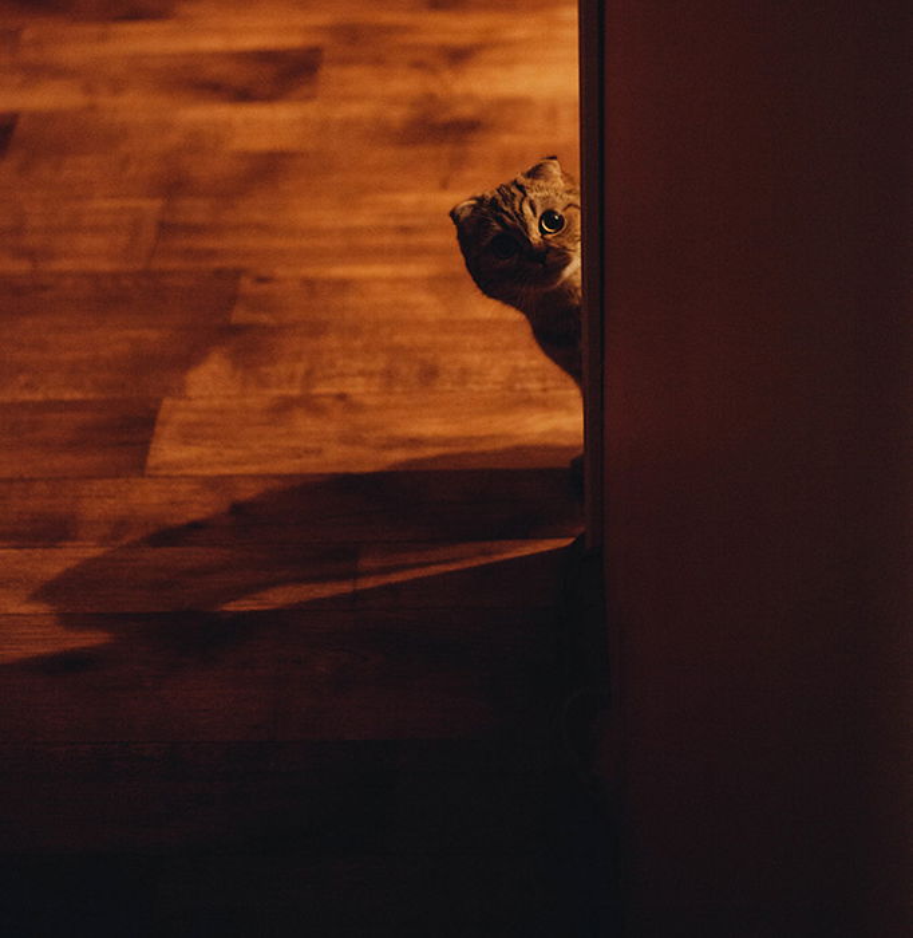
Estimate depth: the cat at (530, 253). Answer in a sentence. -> The photo places the cat at (530, 253) at a depth of 4.0 ft.
